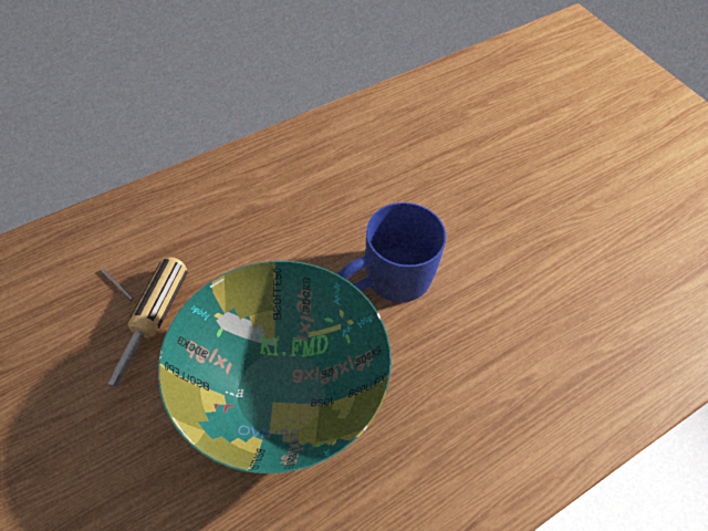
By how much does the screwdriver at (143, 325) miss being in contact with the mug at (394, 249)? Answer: Approx. 14.3 centimetres.
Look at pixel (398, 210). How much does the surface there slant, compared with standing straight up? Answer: Approx. 1 degree.
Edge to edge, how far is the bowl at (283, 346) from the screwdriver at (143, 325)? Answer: Approx. 5.8 centimetres.
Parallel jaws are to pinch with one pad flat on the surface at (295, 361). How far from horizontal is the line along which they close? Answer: Approx. 90 degrees.
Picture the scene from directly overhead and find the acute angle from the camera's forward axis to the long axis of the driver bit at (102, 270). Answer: Approx. 50 degrees.
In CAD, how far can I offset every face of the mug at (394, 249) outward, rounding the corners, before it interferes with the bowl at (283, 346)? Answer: Approx. 1.6 centimetres.
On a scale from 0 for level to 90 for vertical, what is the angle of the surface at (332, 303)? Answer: Approx. 56 degrees.
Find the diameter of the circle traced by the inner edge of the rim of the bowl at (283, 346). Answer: Approx. 17.7 centimetres.
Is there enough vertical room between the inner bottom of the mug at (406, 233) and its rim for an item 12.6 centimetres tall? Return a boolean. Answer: False
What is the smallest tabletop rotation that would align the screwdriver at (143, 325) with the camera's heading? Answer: Approx. 12 degrees.
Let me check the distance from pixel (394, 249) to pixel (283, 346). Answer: Approx. 15.4 centimetres.
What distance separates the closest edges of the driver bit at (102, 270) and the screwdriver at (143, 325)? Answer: Approx. 1.6 centimetres.
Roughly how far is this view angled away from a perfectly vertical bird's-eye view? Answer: Approx. 34 degrees.
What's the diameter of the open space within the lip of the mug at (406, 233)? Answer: Approx. 6.9 centimetres.
